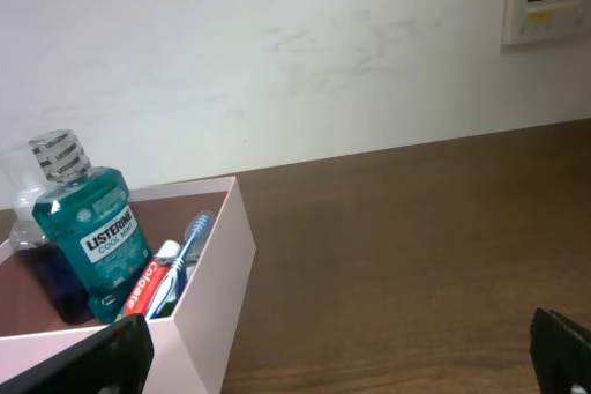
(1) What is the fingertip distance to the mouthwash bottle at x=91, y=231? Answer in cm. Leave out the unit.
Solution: 29.2
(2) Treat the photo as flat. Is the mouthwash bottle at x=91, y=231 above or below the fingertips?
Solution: above
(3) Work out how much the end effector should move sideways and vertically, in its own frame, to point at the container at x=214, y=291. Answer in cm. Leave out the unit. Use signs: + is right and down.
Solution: [-9.1, 11.7]
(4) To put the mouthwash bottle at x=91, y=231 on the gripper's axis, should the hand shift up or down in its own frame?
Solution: down
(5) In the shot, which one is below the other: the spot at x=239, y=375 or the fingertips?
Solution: the spot at x=239, y=375
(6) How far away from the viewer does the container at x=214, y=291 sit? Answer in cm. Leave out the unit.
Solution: 29.1
